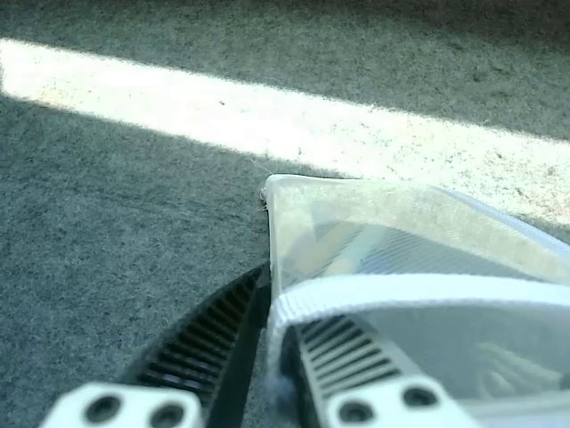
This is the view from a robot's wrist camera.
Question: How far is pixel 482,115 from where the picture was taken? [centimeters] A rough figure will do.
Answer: 31 centimeters

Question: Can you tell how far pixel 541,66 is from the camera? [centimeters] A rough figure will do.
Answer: 33 centimeters

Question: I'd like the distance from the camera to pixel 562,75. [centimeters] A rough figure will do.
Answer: 33 centimeters

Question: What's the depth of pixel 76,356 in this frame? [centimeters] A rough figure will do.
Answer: 26 centimeters

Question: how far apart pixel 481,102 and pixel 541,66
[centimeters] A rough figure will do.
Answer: 6 centimeters

